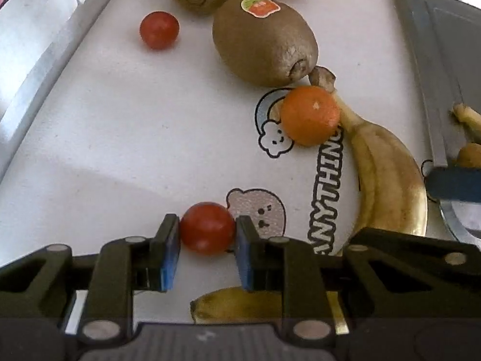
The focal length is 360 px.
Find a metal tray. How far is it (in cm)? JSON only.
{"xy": [469, 39], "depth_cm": 27.5}
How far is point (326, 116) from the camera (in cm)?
18.7
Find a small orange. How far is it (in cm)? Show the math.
Position in the image: (310, 114)
Edge pixels: (310, 86), (310, 146)
Apparent size = 146 - 86 = 60 px
Physical size ≈ 3.4 cm
Depth = focal length * physical size / apparent size = 360 * 3.4 / 60 = 20.4 cm
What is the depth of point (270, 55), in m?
0.187
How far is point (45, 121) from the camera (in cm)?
19.7
